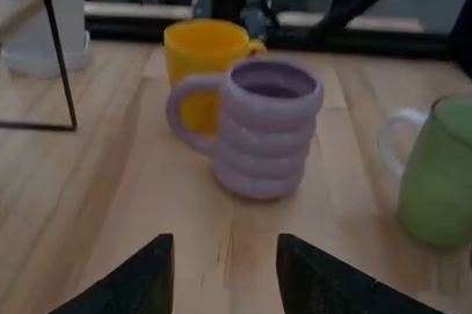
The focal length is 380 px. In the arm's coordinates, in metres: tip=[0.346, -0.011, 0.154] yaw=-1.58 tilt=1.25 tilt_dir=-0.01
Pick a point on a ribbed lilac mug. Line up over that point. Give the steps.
Ribbed lilac mug: at (264, 128)
Spot straight below the gripper: below the picture
Offset right in the picture ≈ 0.042 m
Offset up in the picture ≈ 0.185 m
Picture right, in the arm's axes = (cos(yaw), sin(yaw)) = (cos(-1.58), sin(-1.58)) = (-0.009, -1.000)
Picture up, in the arm's axes = (-sin(yaw), cos(yaw)) = (1.000, -0.009)
Move = offset right * picture right + offset up * picture up = 0.042 * (-0.009, -1.000) + 0.185 * (1.000, -0.009) = (0.185, -0.044) m
Goal = tip + move = (0.346, -0.011) + (0.185, -0.044) = (0.531, -0.055) m
Distance to move = sqrt(0.185^2 + (-0.044)^2) = 0.190 m
Lined up before moving (within 0.02 m)? 0.190 >= 0.02, so no
